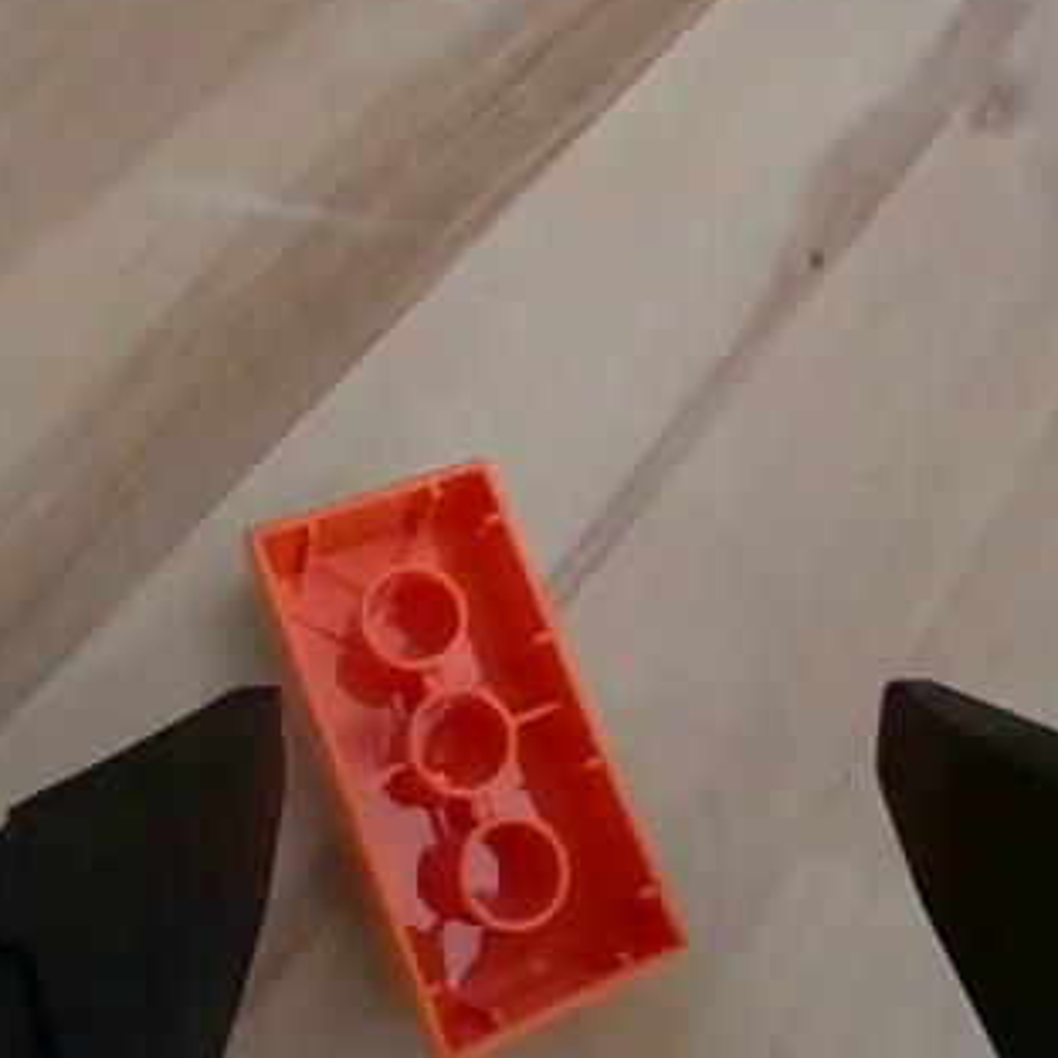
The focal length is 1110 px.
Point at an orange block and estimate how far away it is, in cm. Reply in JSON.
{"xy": [513, 883], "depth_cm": 12.8}
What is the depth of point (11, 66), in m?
0.169
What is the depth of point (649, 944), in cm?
12.8
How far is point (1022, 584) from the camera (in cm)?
17.9
